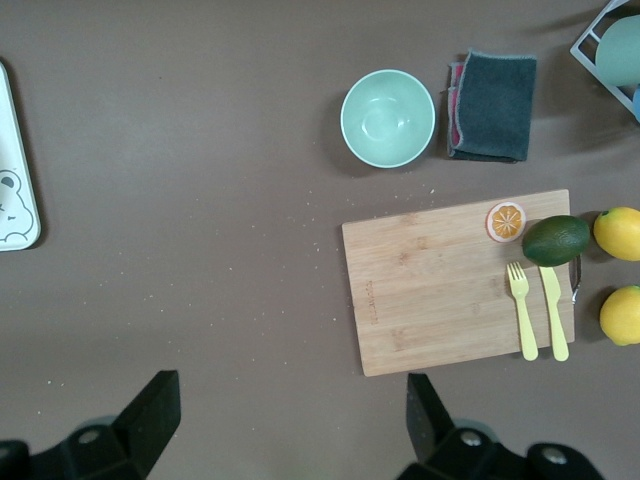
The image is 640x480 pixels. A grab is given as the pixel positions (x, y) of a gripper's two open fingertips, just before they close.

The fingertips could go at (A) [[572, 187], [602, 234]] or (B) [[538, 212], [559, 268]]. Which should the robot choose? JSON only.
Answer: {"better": "B", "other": "misses"}

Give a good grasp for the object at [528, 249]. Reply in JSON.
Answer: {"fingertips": [[528, 264], [576, 214]]}

